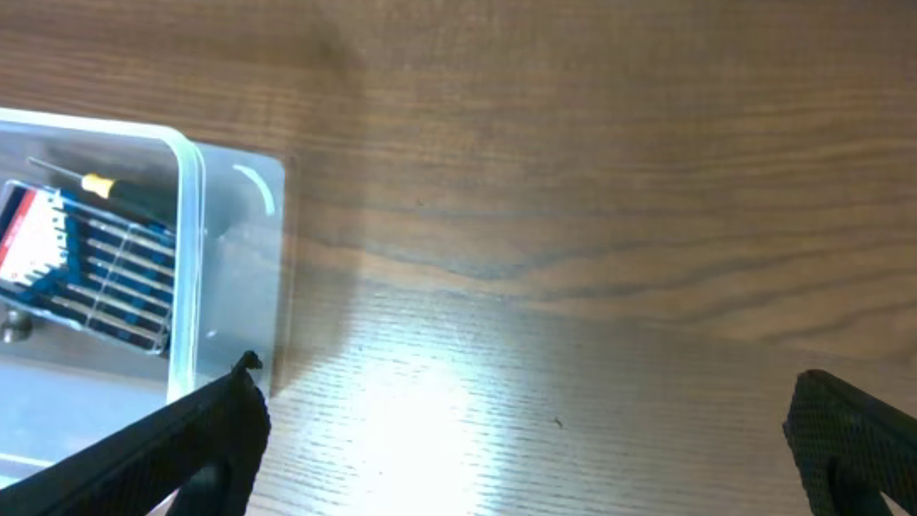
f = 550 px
**Question:** the depth at the container at (73, 385) in centimetres? Round it. Answer in a sentence.
**Answer:** From the viewpoint of this photo, the container at (73, 385) is 37 cm away.

**Question:** lateral offset of the container at (73, 385) from the end effector's fingertips. I need it in centimetres. Round it. Answer in a sentence.
**Answer:** The lateral move that lines the hand up with the container at (73, 385) is 31 cm to the left.

